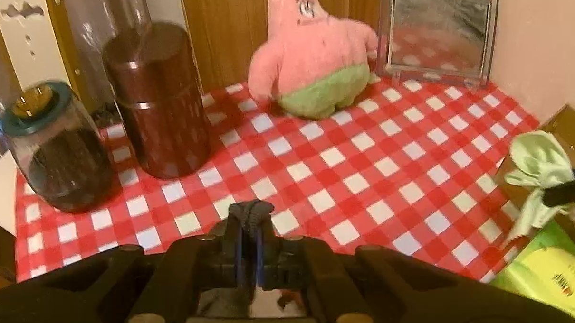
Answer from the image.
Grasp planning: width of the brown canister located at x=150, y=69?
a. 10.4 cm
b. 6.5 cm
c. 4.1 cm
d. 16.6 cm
a
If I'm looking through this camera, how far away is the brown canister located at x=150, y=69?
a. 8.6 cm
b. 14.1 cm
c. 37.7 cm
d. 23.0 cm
c
